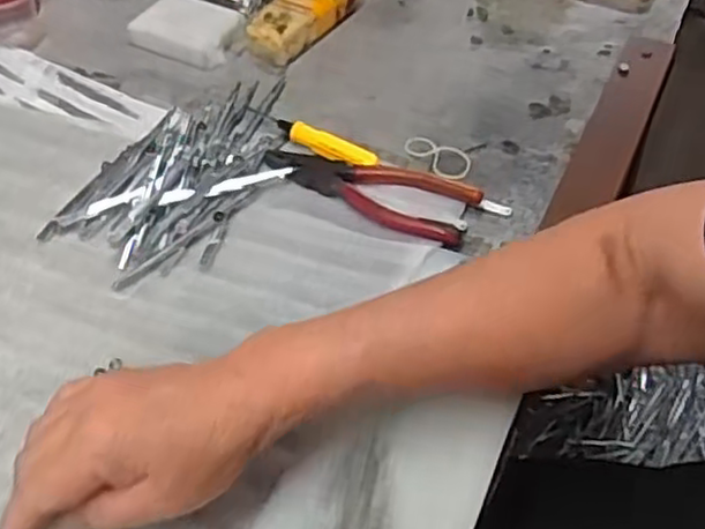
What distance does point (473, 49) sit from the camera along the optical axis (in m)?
0.641

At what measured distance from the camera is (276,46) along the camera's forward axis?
24.52 inches

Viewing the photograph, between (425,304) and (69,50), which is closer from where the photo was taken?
(425,304)

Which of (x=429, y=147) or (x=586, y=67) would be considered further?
(x=586, y=67)

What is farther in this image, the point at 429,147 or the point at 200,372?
the point at 429,147

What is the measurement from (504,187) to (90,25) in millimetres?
386

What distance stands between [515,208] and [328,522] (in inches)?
9.27

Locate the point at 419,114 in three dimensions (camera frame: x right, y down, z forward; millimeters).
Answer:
(50, -111, 589)

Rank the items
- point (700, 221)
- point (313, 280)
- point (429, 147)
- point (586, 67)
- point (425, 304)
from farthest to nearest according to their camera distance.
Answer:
point (586, 67) → point (429, 147) → point (313, 280) → point (425, 304) → point (700, 221)

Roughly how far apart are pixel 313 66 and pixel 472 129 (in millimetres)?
142

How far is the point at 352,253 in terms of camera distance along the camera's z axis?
498 millimetres

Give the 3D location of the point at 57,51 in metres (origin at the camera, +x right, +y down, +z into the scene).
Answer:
(-0.242, -0.175, 0.658)

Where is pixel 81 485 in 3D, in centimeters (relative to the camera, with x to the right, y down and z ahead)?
(-10.8, 8.7, 33.5)

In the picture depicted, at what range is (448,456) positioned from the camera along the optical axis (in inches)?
15.72

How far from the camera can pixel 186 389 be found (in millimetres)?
352

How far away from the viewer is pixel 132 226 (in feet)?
1.687

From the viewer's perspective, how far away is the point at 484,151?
0.560 metres

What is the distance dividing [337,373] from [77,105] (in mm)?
362

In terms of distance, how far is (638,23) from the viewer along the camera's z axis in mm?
645

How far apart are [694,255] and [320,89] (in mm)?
349

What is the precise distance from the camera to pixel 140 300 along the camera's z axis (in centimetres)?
48.8

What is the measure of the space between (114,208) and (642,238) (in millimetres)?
331

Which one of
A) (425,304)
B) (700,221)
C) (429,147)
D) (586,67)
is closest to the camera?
(700,221)
